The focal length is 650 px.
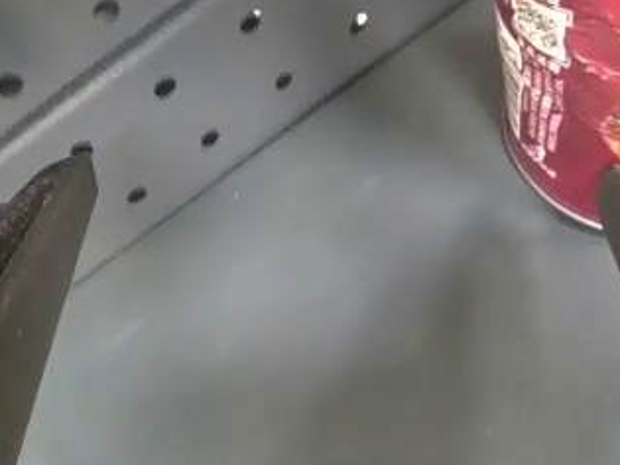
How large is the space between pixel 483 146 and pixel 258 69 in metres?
0.063

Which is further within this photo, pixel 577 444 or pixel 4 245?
pixel 577 444

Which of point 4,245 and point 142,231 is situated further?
point 142,231

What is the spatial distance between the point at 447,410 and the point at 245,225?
72mm

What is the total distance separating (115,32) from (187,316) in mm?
78

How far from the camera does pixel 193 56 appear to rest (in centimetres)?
14.8

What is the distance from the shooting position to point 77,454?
16.9 cm

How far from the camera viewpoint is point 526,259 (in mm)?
162

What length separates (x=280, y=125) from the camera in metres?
0.182

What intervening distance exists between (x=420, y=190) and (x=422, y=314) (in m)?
0.033

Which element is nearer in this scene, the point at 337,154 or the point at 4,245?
the point at 4,245

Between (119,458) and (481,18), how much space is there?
156mm

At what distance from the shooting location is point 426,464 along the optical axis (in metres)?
0.151

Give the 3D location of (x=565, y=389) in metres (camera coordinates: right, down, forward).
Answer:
(0.058, 0.036, 0.150)

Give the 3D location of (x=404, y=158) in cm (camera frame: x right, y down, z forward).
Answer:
(2.6, -2.0, 17.7)

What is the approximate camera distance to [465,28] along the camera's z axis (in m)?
0.186

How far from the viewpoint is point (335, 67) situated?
0.177 meters

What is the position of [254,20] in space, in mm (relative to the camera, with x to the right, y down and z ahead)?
(-13, -50, 152)

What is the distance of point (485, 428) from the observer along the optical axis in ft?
0.495

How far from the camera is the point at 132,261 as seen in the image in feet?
0.606

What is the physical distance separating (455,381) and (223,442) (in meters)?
0.059
